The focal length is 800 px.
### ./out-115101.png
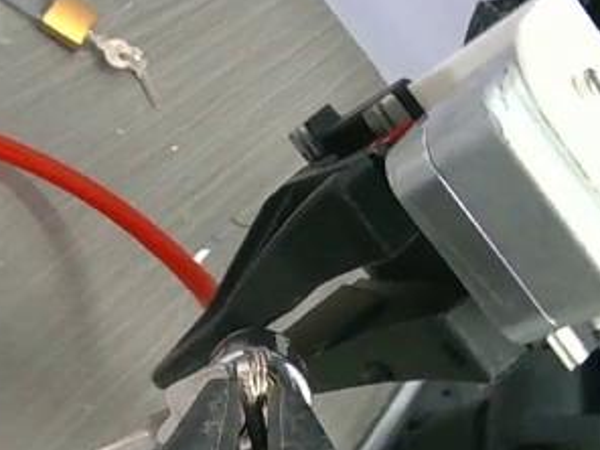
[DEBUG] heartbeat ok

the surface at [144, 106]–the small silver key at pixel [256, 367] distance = 36.7 cm
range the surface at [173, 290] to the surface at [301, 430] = 35.1 cm
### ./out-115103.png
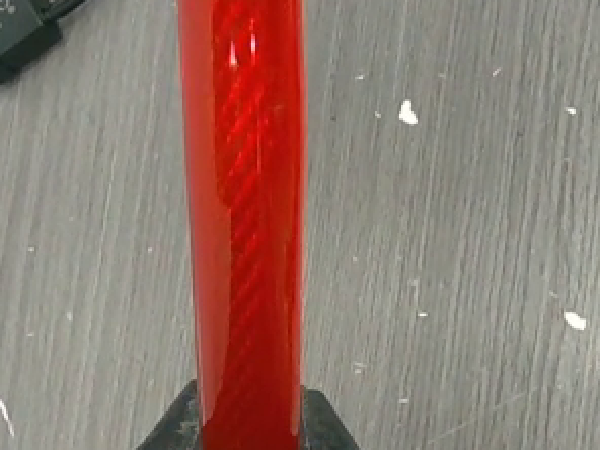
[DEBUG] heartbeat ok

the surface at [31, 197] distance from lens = 40.1 cm
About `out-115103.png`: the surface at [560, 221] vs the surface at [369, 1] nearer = the surface at [560, 221]
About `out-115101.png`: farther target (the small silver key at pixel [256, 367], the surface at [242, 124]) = the surface at [242, 124]
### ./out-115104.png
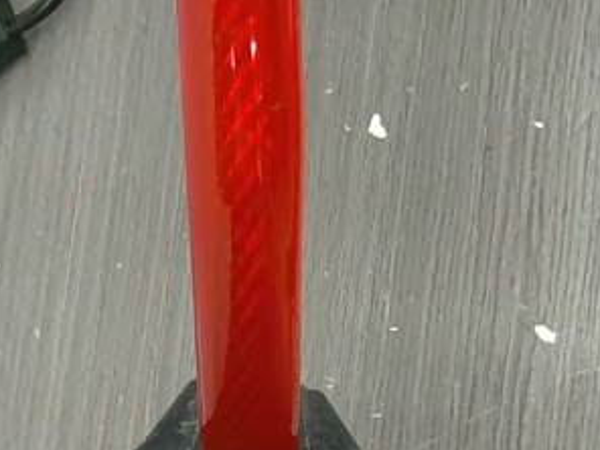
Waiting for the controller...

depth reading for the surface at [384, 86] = 33.7 cm
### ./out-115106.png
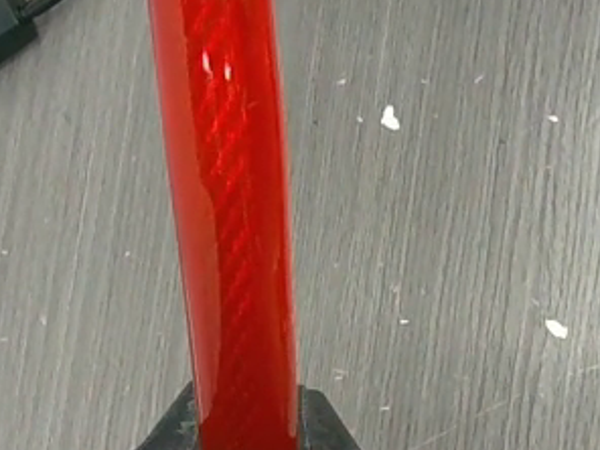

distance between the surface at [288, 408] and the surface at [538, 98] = 24.8 cm
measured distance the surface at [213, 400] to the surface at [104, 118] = 30.8 cm
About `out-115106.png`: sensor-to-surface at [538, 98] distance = 31.4 cm
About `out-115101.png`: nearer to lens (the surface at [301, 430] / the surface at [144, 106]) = the surface at [301, 430]
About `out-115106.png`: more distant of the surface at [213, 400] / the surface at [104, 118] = the surface at [104, 118]
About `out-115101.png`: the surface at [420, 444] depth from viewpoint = 48.9 cm
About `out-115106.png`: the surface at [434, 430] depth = 30.1 cm
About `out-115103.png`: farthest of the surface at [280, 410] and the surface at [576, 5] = the surface at [576, 5]
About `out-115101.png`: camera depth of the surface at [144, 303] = 43.9 cm
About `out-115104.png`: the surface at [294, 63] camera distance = 8.2 cm
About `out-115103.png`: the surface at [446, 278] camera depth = 31.6 cm
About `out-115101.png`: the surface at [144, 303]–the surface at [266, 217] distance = 19.5 cm
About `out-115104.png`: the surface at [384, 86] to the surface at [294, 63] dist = 26.0 cm
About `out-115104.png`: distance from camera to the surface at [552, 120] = 31.1 cm
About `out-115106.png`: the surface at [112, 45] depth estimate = 38.7 cm
